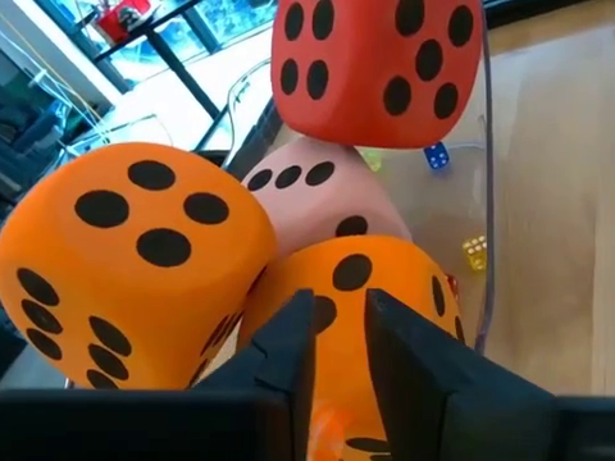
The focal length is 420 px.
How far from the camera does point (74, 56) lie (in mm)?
3774

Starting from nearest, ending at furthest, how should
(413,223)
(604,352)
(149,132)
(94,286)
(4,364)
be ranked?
1. (94,286)
2. (604,352)
3. (413,223)
4. (4,364)
5. (149,132)

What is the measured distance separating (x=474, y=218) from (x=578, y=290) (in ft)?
0.24

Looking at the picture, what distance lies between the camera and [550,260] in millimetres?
222

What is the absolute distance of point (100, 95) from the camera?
13.218 feet

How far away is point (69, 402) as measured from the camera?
3.5cm

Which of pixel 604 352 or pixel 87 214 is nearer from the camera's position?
pixel 87 214

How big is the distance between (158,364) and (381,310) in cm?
8.8

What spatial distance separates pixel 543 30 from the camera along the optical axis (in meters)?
0.34

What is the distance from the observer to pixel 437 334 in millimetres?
79

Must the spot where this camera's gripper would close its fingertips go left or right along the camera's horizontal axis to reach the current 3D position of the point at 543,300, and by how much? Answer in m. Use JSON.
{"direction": "right", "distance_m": 0.112}

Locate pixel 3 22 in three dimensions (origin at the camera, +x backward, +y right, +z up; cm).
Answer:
(-351.7, -265.6, 181.5)

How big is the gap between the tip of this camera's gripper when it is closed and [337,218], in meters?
0.09

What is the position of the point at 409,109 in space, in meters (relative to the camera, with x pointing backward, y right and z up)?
(-0.193, 0.047, 0.056)

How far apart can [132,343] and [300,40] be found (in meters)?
0.15

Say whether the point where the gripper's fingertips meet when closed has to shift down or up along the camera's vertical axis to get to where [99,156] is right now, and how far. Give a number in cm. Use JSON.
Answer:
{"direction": "up", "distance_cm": 4.8}

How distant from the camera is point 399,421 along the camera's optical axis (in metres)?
0.08

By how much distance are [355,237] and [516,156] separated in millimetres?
164

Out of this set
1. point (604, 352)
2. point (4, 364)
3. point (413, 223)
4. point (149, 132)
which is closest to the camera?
point (604, 352)

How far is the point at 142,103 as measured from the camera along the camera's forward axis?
388.7cm

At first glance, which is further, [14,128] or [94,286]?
[14,128]

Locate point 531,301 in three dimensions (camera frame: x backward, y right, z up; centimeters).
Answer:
(-21.4, 11.4, -3.7)

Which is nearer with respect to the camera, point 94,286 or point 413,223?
point 94,286

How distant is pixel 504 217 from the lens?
9.95 inches

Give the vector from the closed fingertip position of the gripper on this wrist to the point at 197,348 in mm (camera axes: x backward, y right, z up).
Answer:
(-36, -46, -22)

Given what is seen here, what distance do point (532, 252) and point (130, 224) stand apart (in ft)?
0.67

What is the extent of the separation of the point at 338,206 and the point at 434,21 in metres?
0.09
